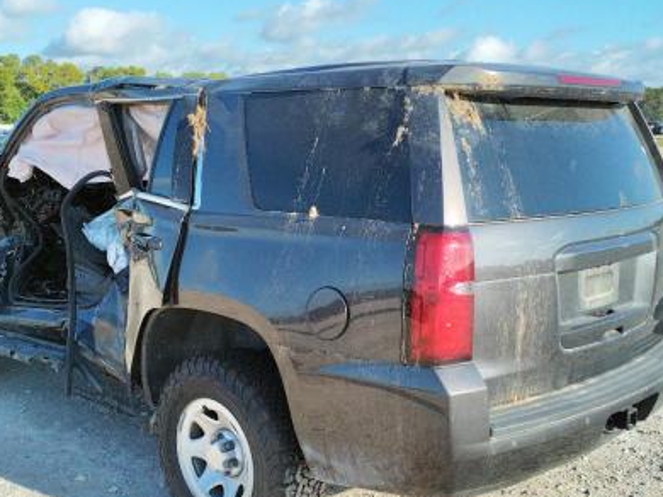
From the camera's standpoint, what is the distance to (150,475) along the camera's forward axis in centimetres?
412

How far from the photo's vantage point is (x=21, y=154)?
5071mm

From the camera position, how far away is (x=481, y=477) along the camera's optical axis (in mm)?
2773

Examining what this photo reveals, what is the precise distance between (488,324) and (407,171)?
0.58 metres

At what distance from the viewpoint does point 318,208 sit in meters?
3.01

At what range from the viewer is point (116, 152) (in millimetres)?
4137

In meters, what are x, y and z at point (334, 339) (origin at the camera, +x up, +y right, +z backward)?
(-0.31, 0.01, -2.86)

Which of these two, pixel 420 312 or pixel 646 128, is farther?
pixel 646 128

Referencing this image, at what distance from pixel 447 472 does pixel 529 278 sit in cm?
73

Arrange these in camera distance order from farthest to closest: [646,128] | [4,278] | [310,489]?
1. [4,278]
2. [646,128]
3. [310,489]

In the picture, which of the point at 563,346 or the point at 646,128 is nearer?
the point at 563,346

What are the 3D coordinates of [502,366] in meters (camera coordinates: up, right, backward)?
(-0.41, 0.59, -2.87)

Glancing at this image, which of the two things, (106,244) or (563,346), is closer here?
(563,346)

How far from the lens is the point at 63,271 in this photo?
5566mm

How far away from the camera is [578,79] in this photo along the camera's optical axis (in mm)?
3321

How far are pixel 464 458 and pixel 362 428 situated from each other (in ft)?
1.17

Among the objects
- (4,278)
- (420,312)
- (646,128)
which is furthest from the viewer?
(4,278)

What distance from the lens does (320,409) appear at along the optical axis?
9.58 ft

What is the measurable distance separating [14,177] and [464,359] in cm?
368

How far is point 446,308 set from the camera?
2.70 m

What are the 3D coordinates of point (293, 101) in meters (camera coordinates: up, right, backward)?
(0.57, -0.15, -3.26)

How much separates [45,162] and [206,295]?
2.21 meters

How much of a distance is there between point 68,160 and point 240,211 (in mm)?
2052
